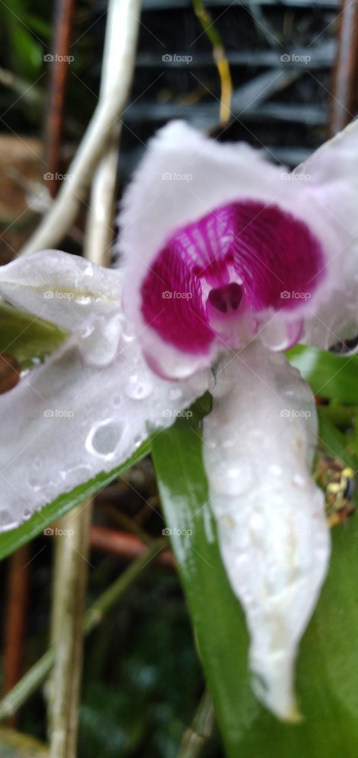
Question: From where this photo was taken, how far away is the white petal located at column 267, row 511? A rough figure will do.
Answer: 8 cm.

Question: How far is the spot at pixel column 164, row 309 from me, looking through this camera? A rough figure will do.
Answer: 8 cm.

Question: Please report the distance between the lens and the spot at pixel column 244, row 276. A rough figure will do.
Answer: 8 cm.

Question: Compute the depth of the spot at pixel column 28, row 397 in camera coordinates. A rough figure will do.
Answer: 8 cm.

